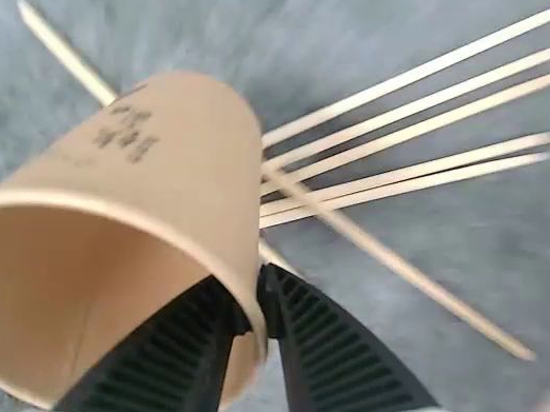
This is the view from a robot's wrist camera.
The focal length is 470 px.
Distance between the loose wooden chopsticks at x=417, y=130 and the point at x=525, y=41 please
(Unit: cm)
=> 6.6 cm
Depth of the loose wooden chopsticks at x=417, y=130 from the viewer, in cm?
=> 22.7 cm
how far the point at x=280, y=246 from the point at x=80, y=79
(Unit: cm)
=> 12.1 cm
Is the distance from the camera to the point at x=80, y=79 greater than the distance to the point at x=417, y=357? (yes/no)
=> no
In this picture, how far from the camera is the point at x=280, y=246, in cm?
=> 24.2 cm
